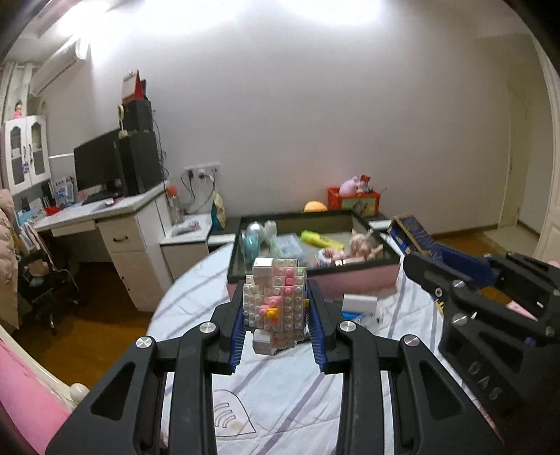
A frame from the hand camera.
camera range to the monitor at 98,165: 1.08 m
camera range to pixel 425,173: 1.46 m
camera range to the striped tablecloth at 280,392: 0.18 m
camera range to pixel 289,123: 1.27 m
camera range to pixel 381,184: 1.48 m
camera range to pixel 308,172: 1.42 m
